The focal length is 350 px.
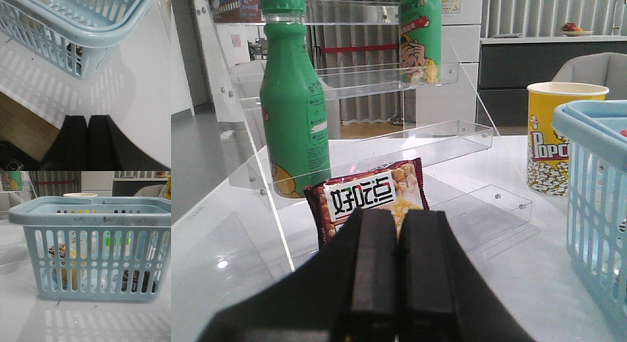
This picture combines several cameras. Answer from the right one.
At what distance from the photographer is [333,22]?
0.515 metres

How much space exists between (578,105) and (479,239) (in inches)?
8.32

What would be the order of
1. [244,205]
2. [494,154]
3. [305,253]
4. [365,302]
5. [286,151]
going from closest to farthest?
[365,302] → [286,151] → [305,253] → [244,205] → [494,154]

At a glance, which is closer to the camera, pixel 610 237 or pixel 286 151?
pixel 610 237

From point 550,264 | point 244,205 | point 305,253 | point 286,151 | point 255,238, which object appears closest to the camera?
point 286,151

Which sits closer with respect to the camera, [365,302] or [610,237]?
[365,302]

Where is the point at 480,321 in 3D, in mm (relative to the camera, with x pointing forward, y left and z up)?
(68, -16, -32)

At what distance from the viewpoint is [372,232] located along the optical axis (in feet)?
0.329

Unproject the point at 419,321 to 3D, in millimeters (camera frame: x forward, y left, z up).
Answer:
(69, -4, -33)

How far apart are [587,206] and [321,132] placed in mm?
286

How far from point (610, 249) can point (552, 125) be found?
0.431ft

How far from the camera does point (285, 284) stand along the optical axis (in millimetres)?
72

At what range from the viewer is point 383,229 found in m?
0.104

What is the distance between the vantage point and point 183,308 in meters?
0.367

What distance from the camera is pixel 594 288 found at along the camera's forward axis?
0.362m

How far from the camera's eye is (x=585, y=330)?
0.329m

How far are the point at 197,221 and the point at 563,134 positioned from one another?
1.721 feet

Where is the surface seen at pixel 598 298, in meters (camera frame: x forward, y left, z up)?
(0.355, -0.201, -0.145)

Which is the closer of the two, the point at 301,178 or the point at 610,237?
the point at 610,237

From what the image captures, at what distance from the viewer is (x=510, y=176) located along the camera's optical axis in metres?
0.681

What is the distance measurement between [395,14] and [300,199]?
1.184ft

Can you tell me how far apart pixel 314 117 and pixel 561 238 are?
360 mm

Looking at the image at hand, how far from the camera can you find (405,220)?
10.8 centimetres
